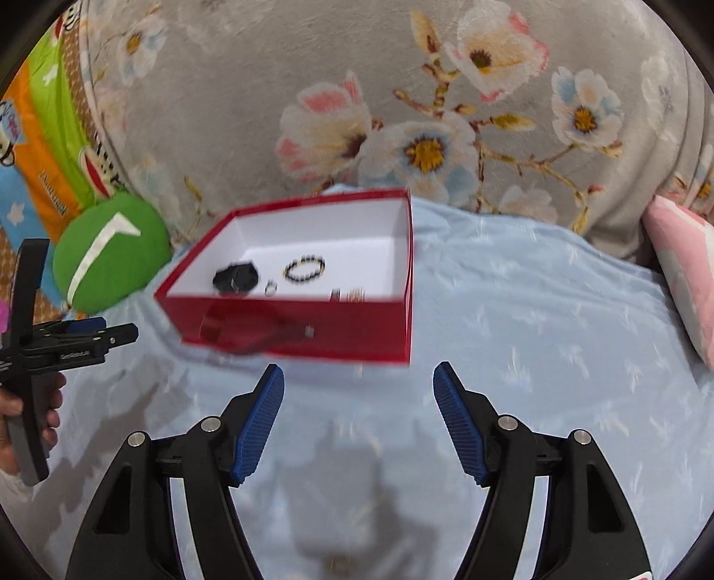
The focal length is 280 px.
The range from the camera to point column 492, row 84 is 0.287 m.
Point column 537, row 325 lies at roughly 0.300 m from the camera.
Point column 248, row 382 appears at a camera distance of 0.282 m.
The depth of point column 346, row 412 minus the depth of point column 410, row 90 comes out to -0.080 m.
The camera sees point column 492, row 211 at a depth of 0.463 m.
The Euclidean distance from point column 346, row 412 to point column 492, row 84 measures 0.485 m.
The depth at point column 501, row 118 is 0.328 m.
